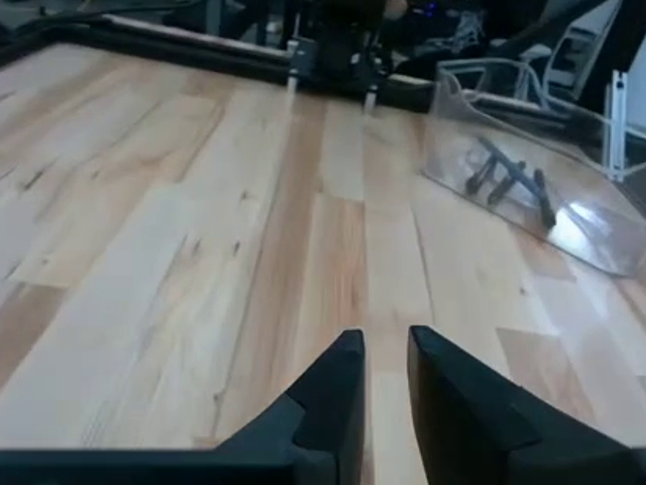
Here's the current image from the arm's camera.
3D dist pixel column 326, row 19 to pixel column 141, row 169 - 14.4 inches
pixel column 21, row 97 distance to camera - 20.1 inches
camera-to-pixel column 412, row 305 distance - 13.5 inches
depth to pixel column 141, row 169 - 17.0 inches
